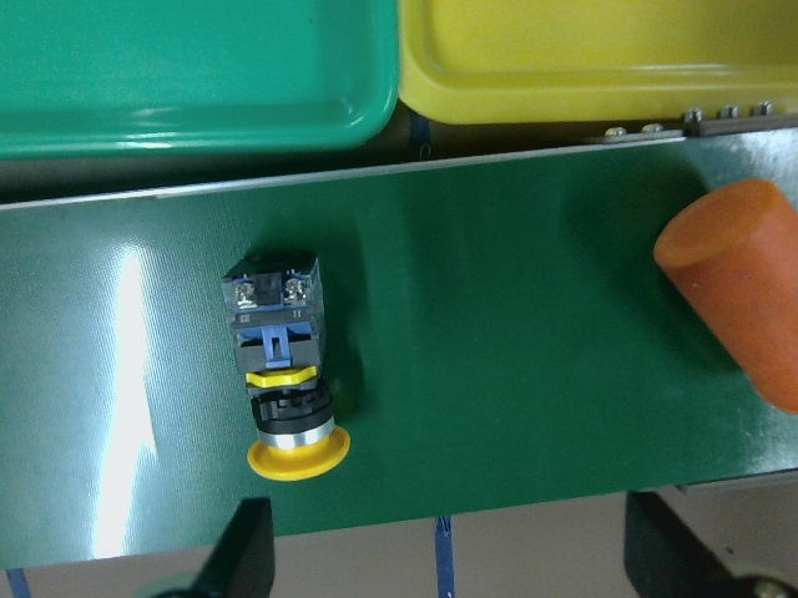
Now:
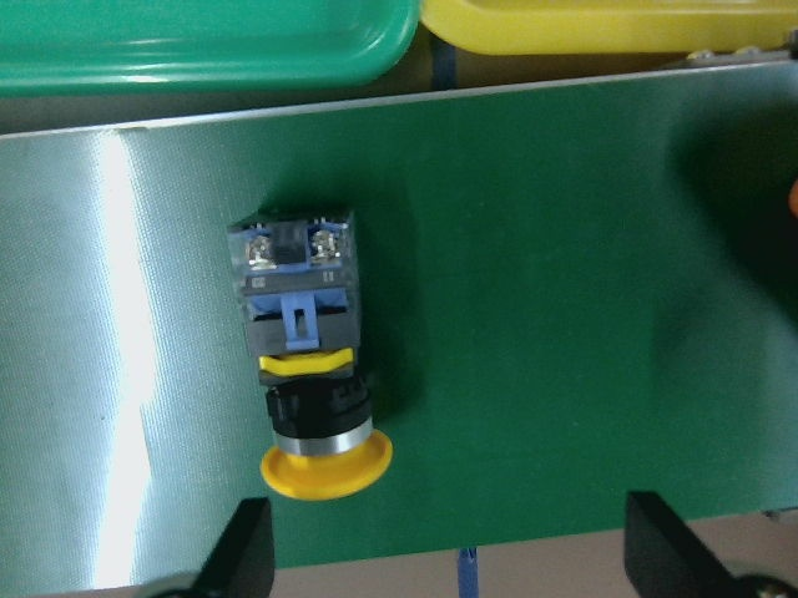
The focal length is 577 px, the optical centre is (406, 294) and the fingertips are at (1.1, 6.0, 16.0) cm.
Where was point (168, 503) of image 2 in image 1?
[173, 488]
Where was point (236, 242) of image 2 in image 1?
[228, 288]
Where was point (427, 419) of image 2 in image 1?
[378, 417]
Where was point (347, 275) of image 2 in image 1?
[311, 313]
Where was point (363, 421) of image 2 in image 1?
[327, 420]
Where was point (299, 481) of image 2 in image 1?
[277, 467]
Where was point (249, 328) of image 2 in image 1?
[238, 352]
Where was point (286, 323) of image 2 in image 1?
[265, 348]
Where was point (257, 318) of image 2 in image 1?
[244, 344]
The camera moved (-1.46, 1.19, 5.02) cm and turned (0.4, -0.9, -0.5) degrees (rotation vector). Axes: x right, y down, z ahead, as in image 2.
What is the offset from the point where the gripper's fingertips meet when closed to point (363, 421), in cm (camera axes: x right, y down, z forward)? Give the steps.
Match in image 1: (327, 420)
Lens distortion: small
Corrected for the turn = (327, 420) rotated by (-0.4, 0.9, 0.5) degrees = (335, 423)
Shift in x = 335 - 363 = -28 px
Pixels from centre = 335 - 406 = -71 px
Depth = (focal length * move right - pixels from centre * move ahead) / shift = (577 * (-1.46) - (-71) * 5.02) / (-28) = (-842.42 - (-356.42)) / (-28) = -486 / (-28) = 17.4 cm
Right of the camera = (x - centre x) * depth / focal length = (363 - 406) * 17.4 / 577 = -1.3 cm
Down from the camera = (y - centre y) * depth / focal length = (421 - 294) * 17.4 / 577 = 3.8 cm
Offset = (right, down, depth) - fingertips = (-1.3, 3.8, 17.4) - (1.1, 6.0, 16.0) = (-2.4, -2.2, 1.4) cm
Between the fingers? no
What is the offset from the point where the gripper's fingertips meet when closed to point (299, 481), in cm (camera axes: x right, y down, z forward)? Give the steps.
Match in image 1: (277, 467)
Lens distortion: small
Corrected for the turn = (277, 467) rotated by (-0.4, 0.9, 0.5) degrees = (285, 470)
Shift in x = 285 - 299 = -14 px
Pixels from centre = 285 - 406 = -121 px
Depth = (focal length * move right - pixels from centre * move ahead) / shift = (577 * (-1.46) - (-121) * 5.02) / (-14) = (-842.42 - (-607.42)) / (-14) = -235 / (-14) = 16.8 cm
Right of the camera = (x - centre x) * depth / focal length = (299 - 406) * 16.8 / 577 = -3.1 cm
Down from the camera = (y - centre y) * depth / focal length = (481 - 294) * 16.8 / 577 = 5.4 cm
Offset = (right, down, depth) - fingertips = (-3.1, 5.4, 16.8) - (1.1, 6.0, 16.0) = (-4.2, -0.6, 0.8) cm
Between the fingers? maybe
